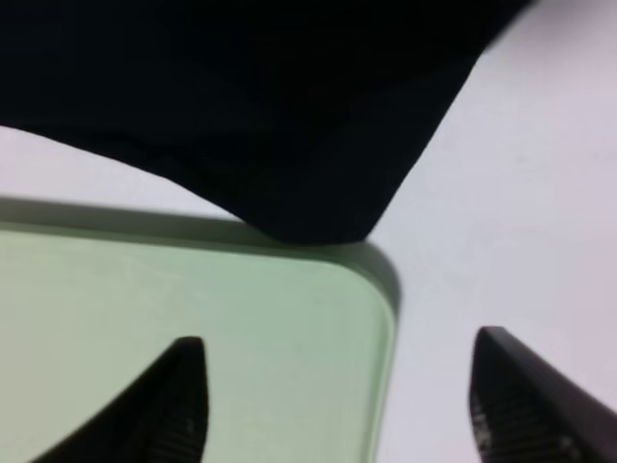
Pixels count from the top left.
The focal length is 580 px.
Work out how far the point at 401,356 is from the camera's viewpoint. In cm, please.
27.1
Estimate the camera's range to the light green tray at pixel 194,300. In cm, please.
27.4
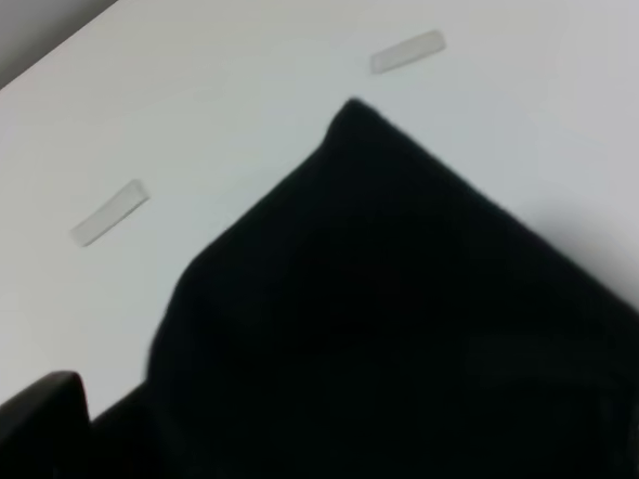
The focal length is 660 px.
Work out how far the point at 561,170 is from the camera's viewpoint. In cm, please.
21.7
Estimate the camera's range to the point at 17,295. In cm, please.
25.0
